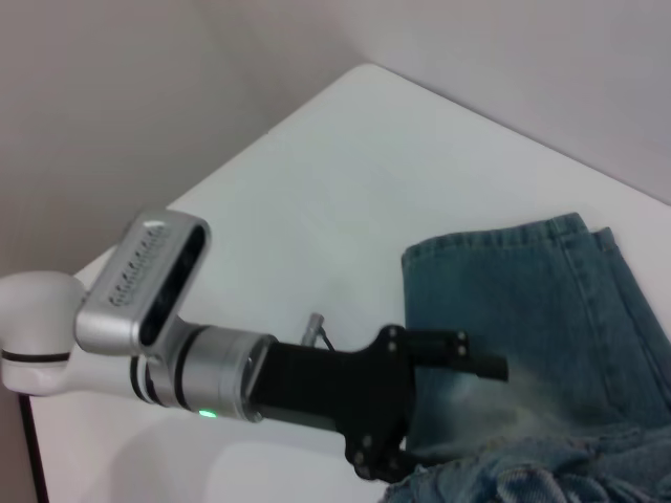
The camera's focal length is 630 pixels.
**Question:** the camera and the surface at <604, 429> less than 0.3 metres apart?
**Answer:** No.

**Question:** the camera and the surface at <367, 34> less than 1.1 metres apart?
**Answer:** Yes.

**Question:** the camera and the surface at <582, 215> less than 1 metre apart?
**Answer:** Yes.

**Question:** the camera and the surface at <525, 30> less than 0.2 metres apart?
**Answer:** No.

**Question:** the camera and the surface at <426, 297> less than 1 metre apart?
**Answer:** Yes.

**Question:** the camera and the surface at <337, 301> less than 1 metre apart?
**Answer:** Yes.

